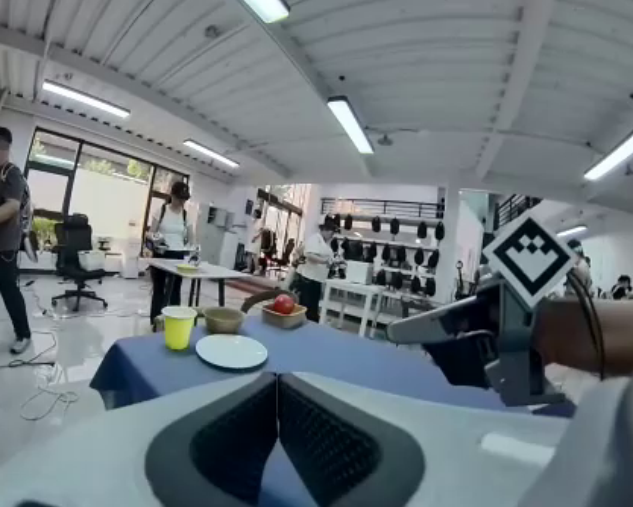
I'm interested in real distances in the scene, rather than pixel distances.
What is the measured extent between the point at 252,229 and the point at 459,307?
5446 millimetres

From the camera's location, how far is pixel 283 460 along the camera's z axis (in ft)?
0.686

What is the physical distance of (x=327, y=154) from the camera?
4.028 meters

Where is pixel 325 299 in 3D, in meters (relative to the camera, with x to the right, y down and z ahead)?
(0.114, 0.543, 2.677)

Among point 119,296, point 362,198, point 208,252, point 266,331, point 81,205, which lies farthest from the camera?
point 362,198

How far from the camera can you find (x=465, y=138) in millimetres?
2776

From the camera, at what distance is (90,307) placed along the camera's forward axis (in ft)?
6.107

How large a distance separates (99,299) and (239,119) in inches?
124.93

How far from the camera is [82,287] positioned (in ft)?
6.078

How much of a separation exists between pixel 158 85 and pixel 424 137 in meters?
3.589

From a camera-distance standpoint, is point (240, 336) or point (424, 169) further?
point (424, 169)

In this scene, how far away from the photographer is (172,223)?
1904 mm

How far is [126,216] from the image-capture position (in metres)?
3.692

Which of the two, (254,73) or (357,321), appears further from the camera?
(357,321)

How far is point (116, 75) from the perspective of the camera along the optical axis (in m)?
1.660

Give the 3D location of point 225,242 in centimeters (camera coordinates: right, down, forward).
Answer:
(-222.0, -29.3, 531.7)

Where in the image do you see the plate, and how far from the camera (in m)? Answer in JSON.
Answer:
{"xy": [234, 352], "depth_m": 0.434}

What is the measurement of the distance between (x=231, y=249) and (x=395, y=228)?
12.601 feet
